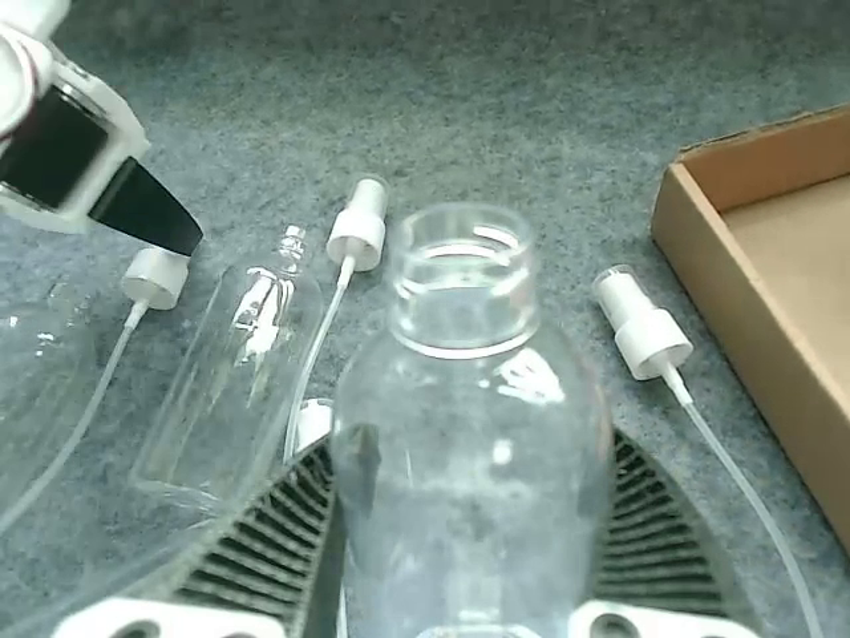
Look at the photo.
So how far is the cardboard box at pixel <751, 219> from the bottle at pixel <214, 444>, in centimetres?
23.6 cm

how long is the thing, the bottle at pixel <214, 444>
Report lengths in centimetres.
11.4 cm

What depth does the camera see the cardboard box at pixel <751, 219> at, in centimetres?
25.5 cm

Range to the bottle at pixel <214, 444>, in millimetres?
228 mm

